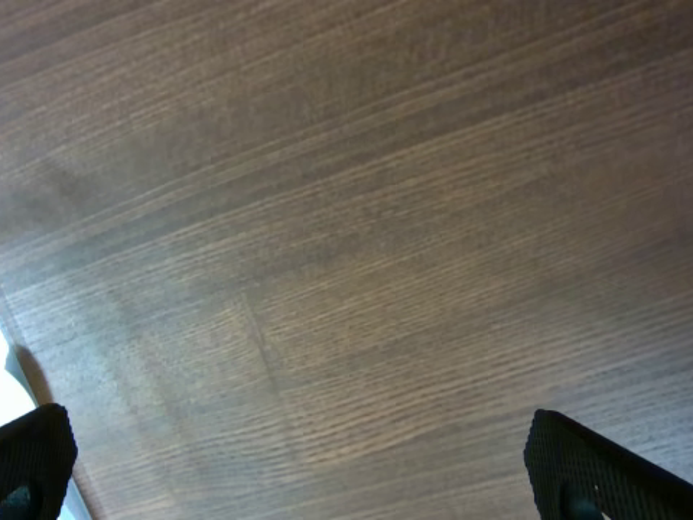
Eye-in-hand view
Between pixel x=394, y=421 and pixel x=282, y=246, what's the distance? Measure in cm.

10.7 centimeters.

From where this photo was taken, how far away is pixel x=10, y=380? Measure in cm.

24.6 centimeters.

Not the pixel distance, the real one: how far is pixel x=88, y=488 from pixel x=10, y=380? Measure in cm.

7.6 centimeters.

Depth estimate for pixel x=367, y=354, please. Measure in cm.

24.4 centimeters.

What's the distance between pixel x=332, y=470 and pixel x=367, y=354? Measure in cm.

6.4 centimeters.

Say the depth of pixel x=88, y=488. Measure in cm.

25.1 centimeters.

